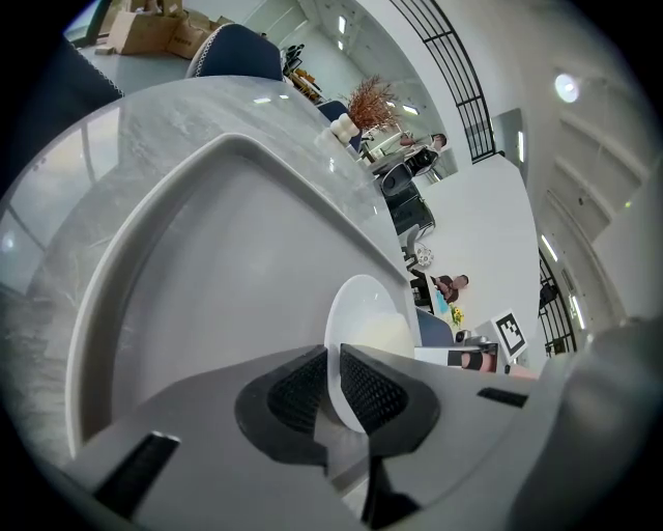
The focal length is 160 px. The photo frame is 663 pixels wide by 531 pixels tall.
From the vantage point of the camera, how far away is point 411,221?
284.4 centimetres

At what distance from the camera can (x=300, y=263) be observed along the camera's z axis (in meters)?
0.13

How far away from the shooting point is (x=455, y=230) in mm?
2619

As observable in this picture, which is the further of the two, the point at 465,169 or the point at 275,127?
the point at 465,169

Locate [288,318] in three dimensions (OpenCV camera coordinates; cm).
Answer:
(-3.2, 3.7, 10.7)

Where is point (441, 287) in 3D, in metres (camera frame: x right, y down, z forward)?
(1.742, 0.333, 2.213)

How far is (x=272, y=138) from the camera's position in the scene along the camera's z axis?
0.18 metres

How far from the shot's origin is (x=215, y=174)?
0.09 meters

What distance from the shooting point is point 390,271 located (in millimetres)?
286

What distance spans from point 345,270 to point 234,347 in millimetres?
136

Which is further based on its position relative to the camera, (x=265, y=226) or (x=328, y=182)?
(x=328, y=182)

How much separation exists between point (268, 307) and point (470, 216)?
3820 millimetres

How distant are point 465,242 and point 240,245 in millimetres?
3483

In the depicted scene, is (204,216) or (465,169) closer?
(204,216)

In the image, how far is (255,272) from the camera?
9.8 centimetres

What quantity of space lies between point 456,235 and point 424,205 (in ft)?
2.85

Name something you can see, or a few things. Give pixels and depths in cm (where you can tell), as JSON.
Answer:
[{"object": "plate", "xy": [358, 332]}, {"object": "dried plant", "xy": [369, 105]}, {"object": "tray", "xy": [206, 269], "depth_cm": 7.4}]

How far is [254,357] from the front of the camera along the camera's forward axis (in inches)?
3.12
